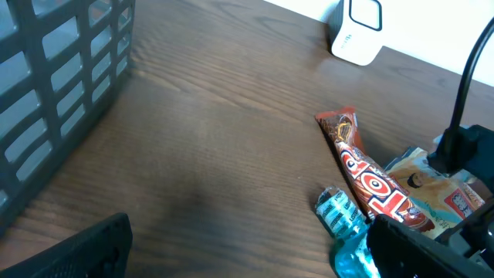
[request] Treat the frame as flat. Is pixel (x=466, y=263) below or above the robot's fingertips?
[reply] below
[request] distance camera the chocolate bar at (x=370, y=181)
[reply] about 10.4 inches
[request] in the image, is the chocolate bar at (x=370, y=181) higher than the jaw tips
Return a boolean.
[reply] true
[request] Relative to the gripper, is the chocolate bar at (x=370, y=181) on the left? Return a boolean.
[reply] false
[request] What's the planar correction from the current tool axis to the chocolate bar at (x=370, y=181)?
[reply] 5.1 inches to the right, 3.3 inches down
